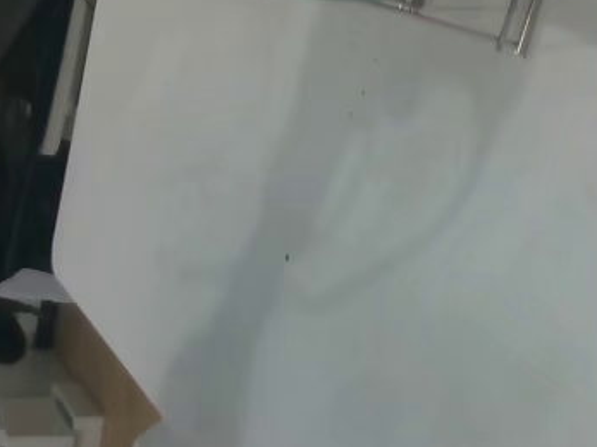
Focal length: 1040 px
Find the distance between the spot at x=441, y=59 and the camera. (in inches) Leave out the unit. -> 19.1
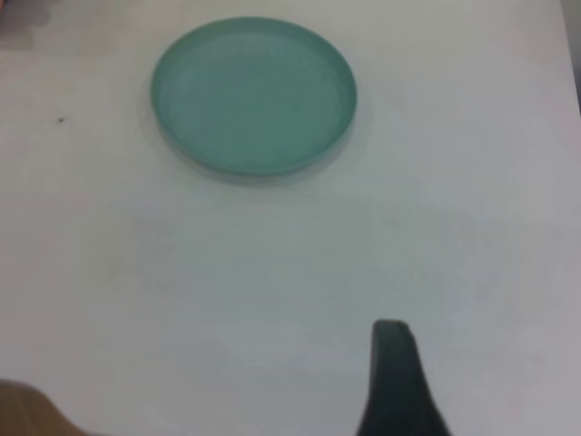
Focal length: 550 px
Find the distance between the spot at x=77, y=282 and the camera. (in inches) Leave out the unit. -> 18.0
